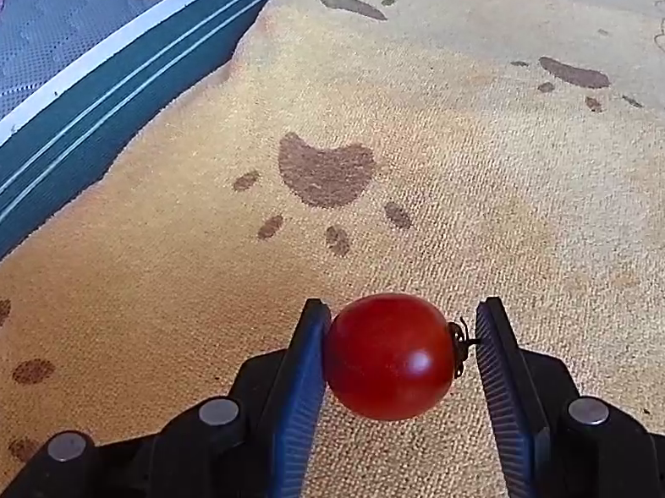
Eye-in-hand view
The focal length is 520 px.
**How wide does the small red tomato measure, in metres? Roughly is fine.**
Roughly 0.03m.

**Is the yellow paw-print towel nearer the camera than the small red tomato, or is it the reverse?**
The small red tomato is the nearer one.

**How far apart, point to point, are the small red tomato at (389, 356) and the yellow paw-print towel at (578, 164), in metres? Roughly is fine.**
Best guess: 0.15m.

